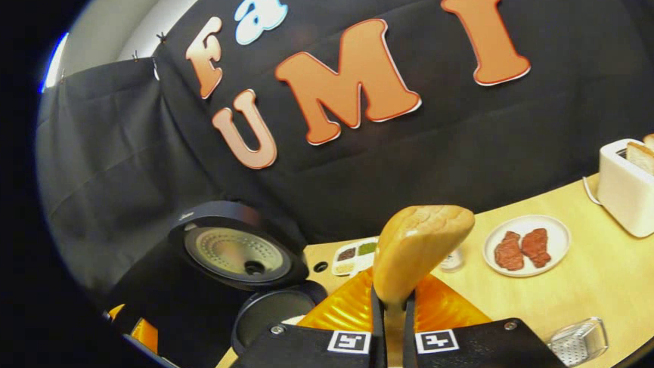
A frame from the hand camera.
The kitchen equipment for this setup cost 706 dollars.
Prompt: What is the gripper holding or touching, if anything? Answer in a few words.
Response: A light brown, wooden-looking object

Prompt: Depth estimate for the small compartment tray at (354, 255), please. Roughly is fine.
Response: About 707 millimeters

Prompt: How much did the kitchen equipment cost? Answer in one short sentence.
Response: The kitchen equipment cost 706 dollars.

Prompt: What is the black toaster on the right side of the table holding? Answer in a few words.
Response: The toaster is white; it holds bread.

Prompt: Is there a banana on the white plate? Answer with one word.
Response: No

